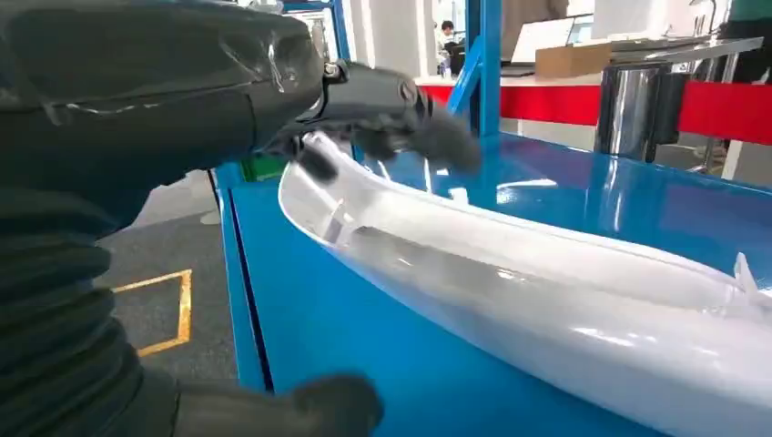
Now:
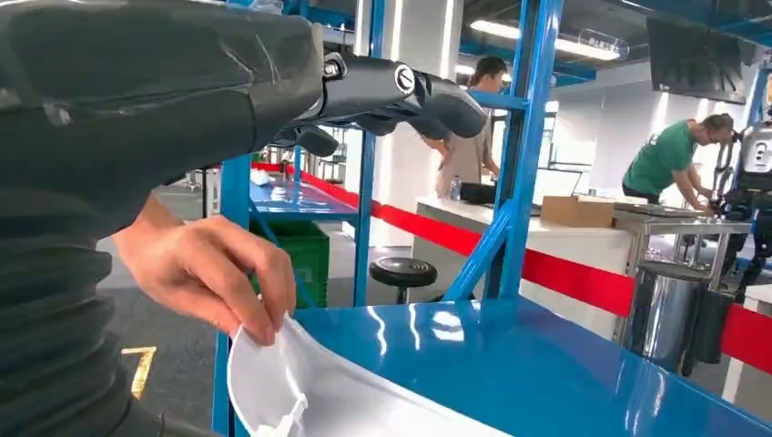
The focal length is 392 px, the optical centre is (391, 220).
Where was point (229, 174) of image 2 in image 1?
hidden
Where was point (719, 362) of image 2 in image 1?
[680, 141]
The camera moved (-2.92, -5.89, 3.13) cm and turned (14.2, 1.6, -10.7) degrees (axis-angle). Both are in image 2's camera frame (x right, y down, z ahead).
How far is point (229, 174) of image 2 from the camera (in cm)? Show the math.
In image 1: hidden, so can't triangulate
Estimated depth ≈ 39.1 cm
